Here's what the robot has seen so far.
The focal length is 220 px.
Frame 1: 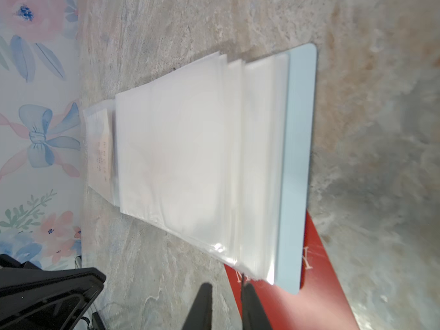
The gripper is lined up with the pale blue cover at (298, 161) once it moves 41 millimeters to the right and 31 millimeters up.
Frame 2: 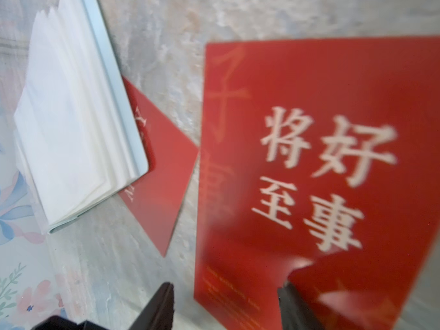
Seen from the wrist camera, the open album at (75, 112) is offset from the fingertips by 139 millimeters to the left.
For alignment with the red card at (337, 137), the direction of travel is right.
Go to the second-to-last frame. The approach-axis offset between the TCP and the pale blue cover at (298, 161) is 63 millimeters.
